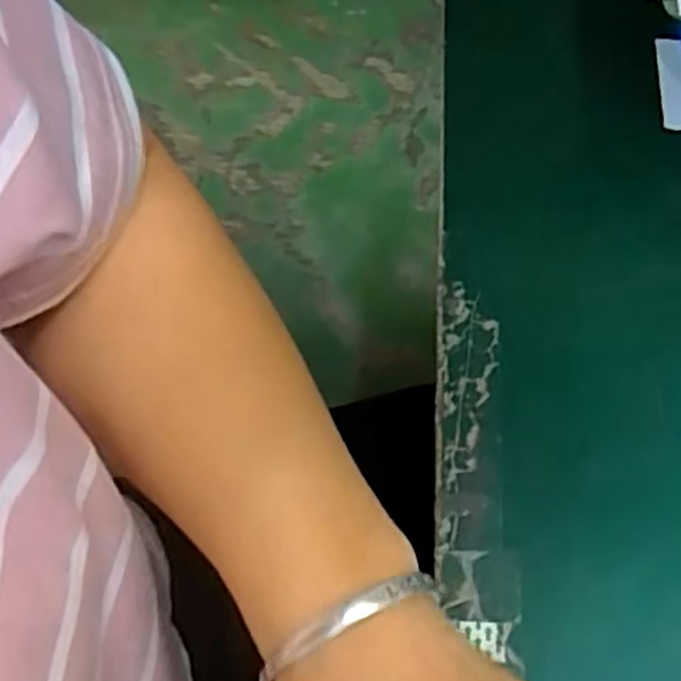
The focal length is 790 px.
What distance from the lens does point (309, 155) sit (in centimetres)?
150.7

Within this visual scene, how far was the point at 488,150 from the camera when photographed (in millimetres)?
397

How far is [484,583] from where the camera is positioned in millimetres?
280

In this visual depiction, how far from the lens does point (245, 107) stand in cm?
159.1

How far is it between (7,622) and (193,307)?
0.346 feet

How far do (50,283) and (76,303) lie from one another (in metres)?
0.012

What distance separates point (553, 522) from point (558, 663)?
4.8cm

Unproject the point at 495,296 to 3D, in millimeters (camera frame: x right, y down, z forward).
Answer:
(69, -20, 344)

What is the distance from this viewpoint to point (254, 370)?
27.0 cm

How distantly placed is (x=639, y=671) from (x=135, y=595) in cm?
16.5

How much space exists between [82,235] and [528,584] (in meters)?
0.185

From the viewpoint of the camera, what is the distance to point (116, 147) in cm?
25.9

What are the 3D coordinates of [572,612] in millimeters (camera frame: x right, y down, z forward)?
(80, 93, 270)

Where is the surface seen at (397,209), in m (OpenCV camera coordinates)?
(0.099, -0.222, 1.327)

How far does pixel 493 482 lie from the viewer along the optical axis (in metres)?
0.298

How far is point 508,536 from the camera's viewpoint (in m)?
0.287

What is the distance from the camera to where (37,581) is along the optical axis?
214 mm
